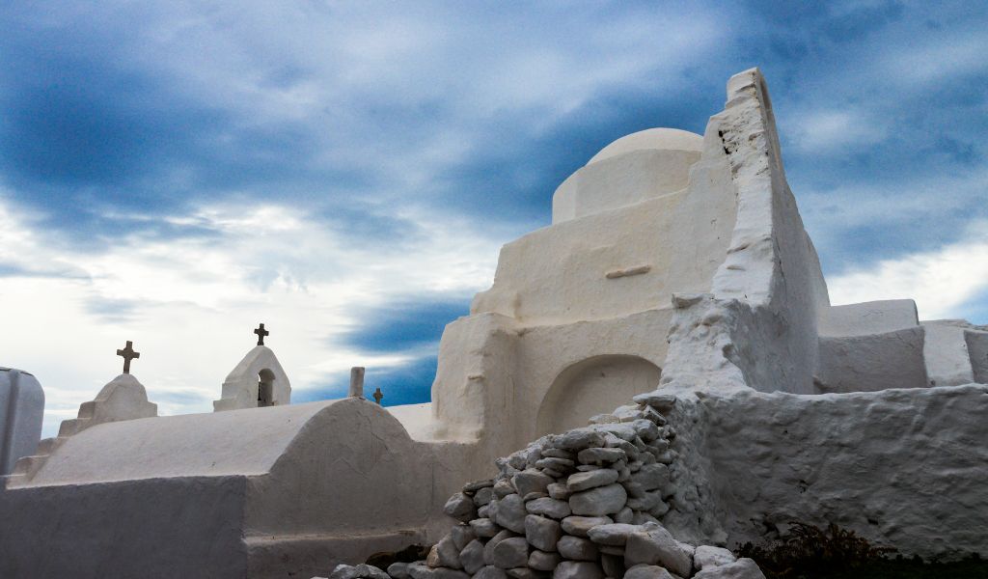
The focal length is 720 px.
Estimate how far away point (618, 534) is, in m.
3.357
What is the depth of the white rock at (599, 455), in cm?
370.1
